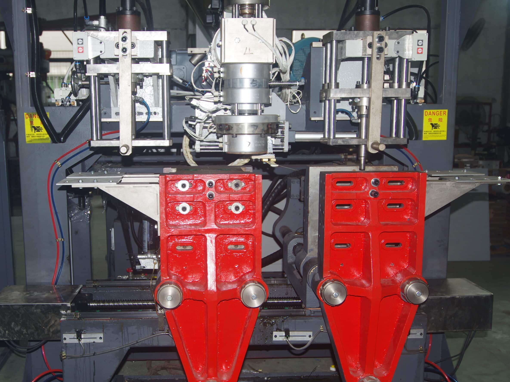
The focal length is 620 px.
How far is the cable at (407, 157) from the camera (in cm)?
257.4
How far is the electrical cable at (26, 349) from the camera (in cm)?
250.0
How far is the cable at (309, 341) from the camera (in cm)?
234.9
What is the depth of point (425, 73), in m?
2.592
